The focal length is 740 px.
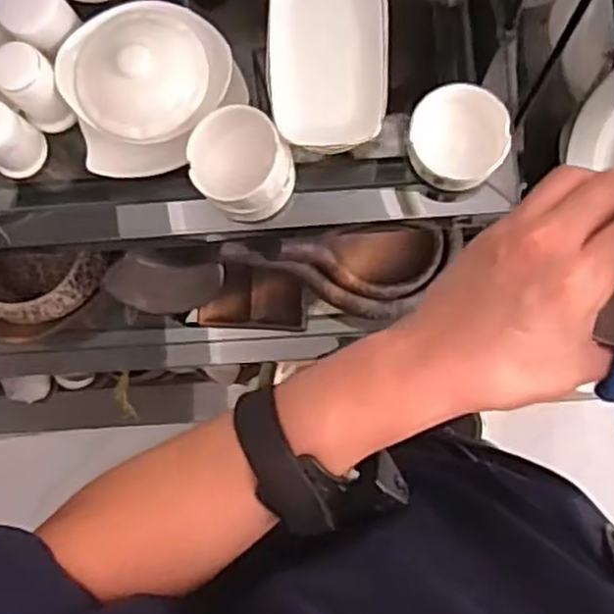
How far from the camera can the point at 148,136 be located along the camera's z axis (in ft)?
1.871

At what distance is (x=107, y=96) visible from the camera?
1.816ft

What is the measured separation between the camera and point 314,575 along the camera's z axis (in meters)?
0.360

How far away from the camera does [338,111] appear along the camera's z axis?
1.762ft

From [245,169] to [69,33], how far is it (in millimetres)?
177

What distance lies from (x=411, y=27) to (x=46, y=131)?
16.97 inches

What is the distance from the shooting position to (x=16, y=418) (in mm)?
1540

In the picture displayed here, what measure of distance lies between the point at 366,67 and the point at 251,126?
0.096 metres

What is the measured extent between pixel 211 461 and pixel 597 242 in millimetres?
214

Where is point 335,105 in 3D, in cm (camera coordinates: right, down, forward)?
(2.1, -14.9, 53.8)

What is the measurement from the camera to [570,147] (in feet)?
2.566

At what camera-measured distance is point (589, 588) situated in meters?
0.357

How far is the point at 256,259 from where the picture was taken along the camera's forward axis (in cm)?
75.7

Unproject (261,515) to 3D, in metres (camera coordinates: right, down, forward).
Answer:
(-0.024, 0.107, 0.384)

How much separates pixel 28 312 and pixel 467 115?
562 millimetres

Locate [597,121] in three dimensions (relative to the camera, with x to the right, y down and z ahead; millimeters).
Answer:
(299, -193, 757)

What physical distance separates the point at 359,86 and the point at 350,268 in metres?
0.312

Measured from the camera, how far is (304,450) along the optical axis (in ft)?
1.193
